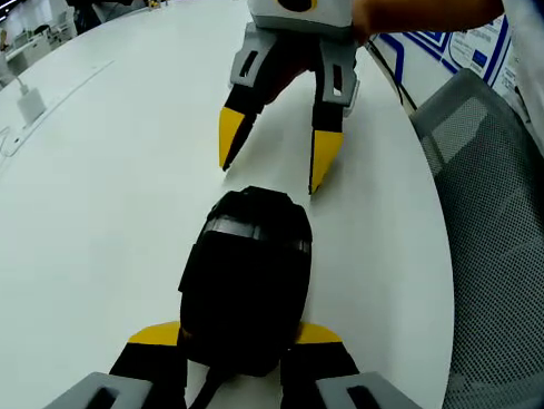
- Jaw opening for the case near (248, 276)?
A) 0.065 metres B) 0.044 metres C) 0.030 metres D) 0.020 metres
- B)
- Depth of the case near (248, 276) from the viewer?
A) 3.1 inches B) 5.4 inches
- A)
